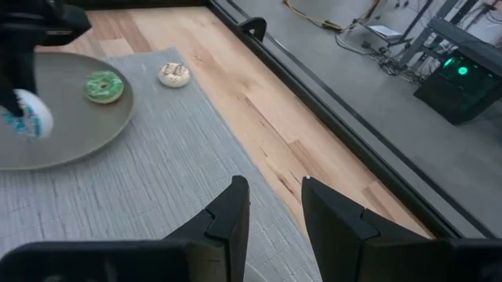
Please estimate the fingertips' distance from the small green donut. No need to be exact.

It's 327 mm.

